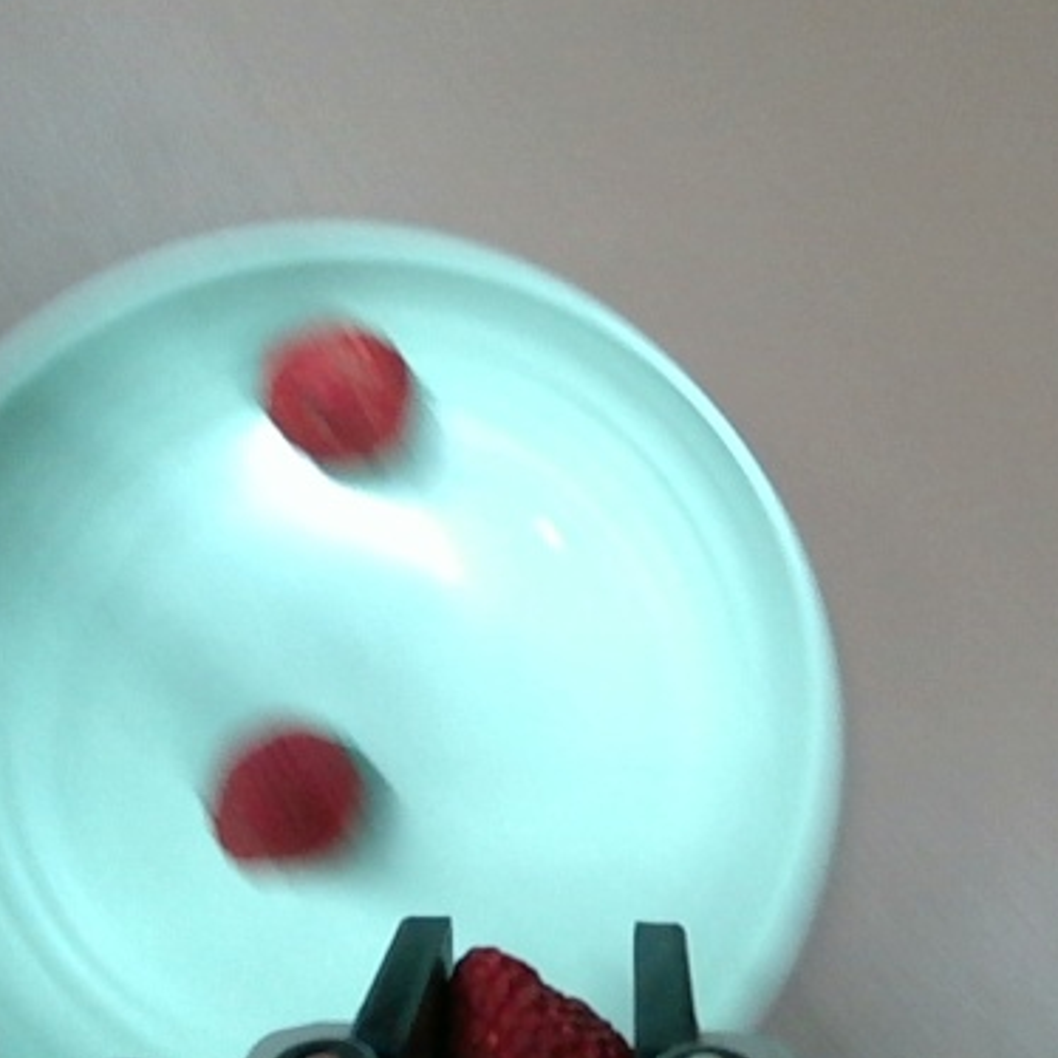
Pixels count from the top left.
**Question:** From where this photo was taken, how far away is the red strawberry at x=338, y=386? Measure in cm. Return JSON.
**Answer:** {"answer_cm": 21.9}

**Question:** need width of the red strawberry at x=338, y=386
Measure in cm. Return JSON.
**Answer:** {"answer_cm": 2.9}

